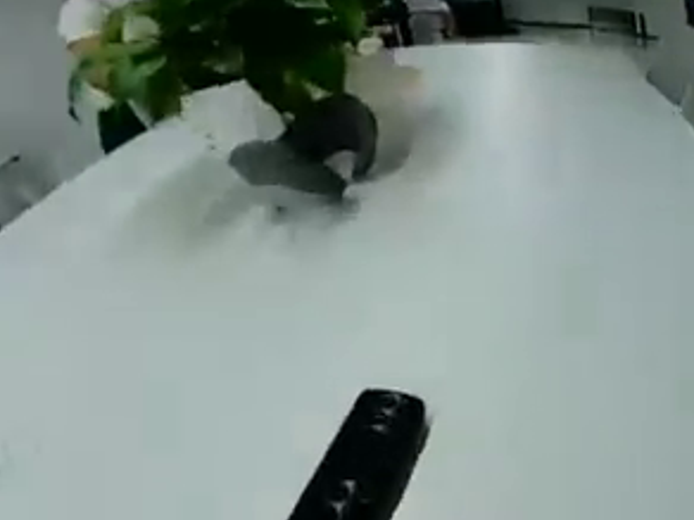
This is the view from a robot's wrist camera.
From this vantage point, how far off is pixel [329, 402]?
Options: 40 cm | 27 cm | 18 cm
27 cm
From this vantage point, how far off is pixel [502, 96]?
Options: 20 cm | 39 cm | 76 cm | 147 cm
76 cm
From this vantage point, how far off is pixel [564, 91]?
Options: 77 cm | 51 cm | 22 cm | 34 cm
77 cm
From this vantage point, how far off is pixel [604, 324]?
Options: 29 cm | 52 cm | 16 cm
29 cm
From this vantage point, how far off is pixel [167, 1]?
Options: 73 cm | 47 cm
47 cm
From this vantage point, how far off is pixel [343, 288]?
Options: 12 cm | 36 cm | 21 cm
36 cm
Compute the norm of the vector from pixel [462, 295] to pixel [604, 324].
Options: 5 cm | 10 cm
10 cm
